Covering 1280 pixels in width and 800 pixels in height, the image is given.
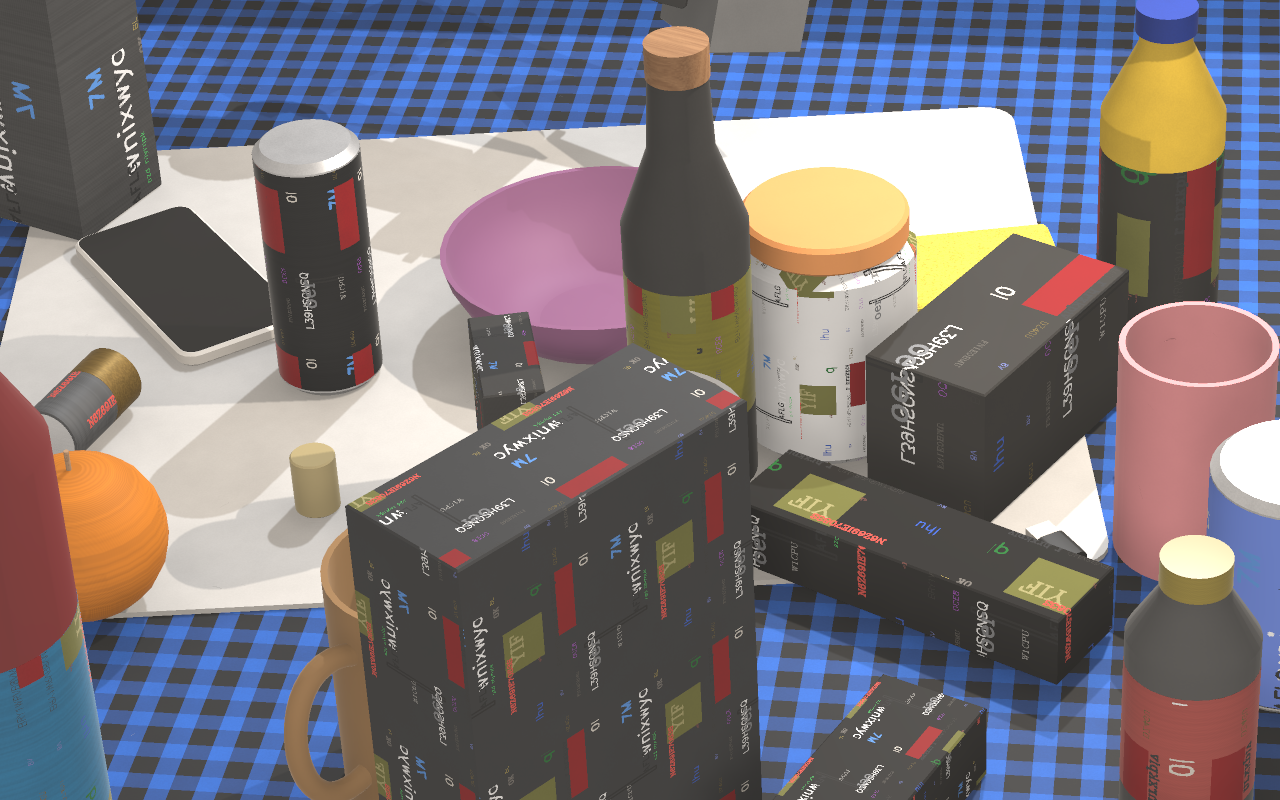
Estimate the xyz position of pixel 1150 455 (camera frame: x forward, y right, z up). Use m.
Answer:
(1.581, 0.229, -0.025)

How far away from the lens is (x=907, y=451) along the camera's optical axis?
1.657 m

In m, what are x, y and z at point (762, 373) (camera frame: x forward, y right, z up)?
(1.683, 0.059, 0.013)

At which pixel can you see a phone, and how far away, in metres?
[182, 284], 1.856 metres

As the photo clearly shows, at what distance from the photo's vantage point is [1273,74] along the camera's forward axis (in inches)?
79.19

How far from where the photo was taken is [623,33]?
2093 mm

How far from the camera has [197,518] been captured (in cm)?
169.0

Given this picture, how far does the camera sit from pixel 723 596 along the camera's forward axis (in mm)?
1424

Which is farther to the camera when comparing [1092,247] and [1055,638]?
[1092,247]

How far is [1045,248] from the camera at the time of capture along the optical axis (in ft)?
5.625

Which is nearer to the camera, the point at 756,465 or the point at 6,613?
the point at 6,613

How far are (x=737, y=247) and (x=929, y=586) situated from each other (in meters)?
0.182

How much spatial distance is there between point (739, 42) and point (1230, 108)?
0.308 meters

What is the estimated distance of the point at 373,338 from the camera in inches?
69.69

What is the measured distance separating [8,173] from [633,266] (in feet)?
1.488

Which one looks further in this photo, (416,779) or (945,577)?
(945,577)

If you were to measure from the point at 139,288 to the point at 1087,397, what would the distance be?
0.508m

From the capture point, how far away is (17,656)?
4.414 ft
